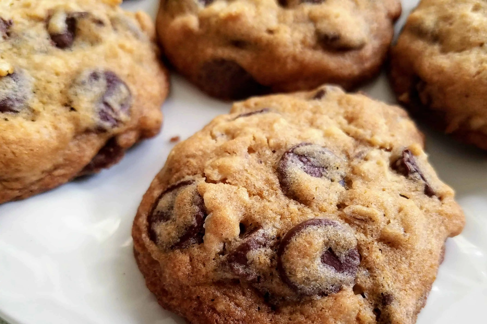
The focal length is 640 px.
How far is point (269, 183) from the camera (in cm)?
12.7
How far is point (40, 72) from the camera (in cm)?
13.6
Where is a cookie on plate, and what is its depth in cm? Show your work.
Position in the image: (297, 229)
Edges: (138, 259), (457, 204)
Apparent size = sqrt((457 - 138)^2 + (259 - 204)^2) = 324 px
Physical size: about 6.2 cm
Depth = focal length * physical size / apparent size = 640 * 6.2 / 324 = 12.2 cm
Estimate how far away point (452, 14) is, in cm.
14.7
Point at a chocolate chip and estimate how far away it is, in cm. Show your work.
Position in the image: (319, 256)
Edges: (279, 269), (356, 245)
Apparent size = sqrt((356 - 279)^2 + (269 - 245)^2) = 81 px
Physical size: about 1.5 cm
Depth = focal length * physical size / apparent size = 640 * 1.5 / 81 = 11.9 cm
